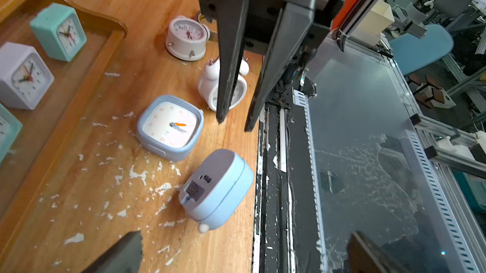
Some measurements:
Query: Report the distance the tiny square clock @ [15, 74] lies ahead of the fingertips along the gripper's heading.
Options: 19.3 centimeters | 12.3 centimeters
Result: 19.3 centimeters
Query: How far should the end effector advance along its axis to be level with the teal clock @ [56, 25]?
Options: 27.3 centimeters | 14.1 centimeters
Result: 27.3 centimeters
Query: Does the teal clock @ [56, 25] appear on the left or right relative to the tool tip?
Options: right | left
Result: left
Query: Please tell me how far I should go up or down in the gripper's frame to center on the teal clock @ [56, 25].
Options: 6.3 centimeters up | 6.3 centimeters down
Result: 6.3 centimeters up
